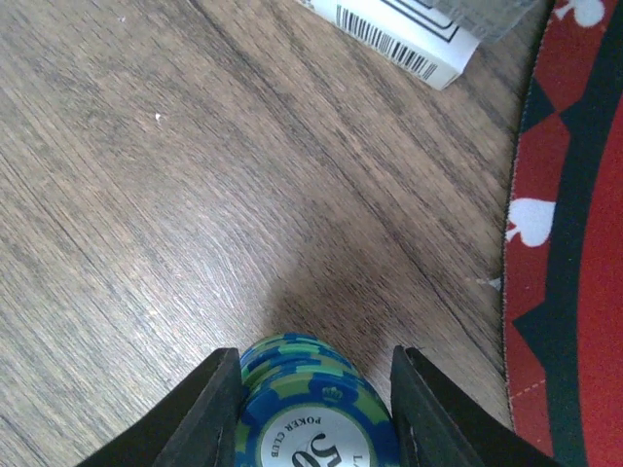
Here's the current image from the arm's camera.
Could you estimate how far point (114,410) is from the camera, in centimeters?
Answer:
About 12.3 cm from the camera.
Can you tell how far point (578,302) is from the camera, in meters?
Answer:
Approximately 0.108 m.
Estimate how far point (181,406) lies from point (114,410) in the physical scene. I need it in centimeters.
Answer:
About 7.9 cm apart.
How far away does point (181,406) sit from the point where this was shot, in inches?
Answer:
I'd say 2.5 in.
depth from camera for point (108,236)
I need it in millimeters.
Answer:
Approximately 116 mm.
